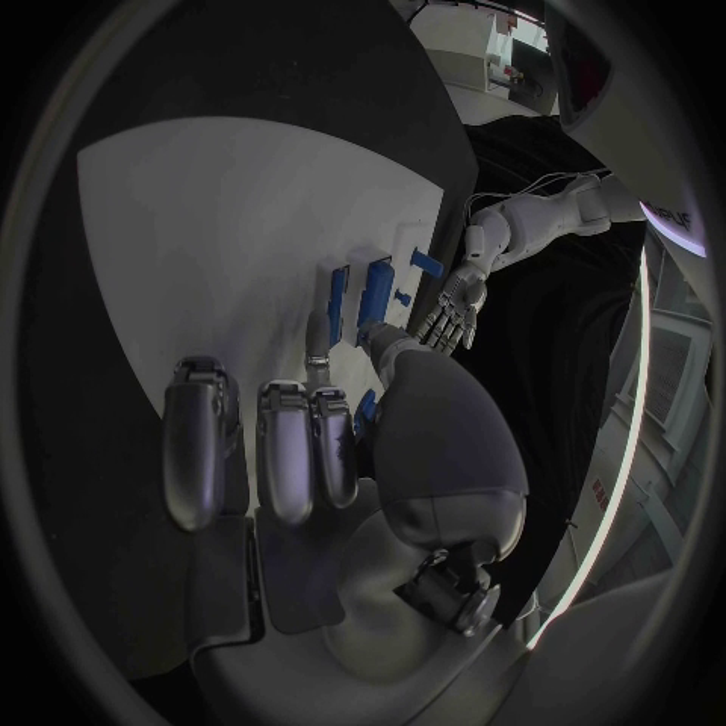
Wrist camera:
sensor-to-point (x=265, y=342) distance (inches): 5.0
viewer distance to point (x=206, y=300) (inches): 3.2
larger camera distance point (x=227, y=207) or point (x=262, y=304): point (x=262, y=304)
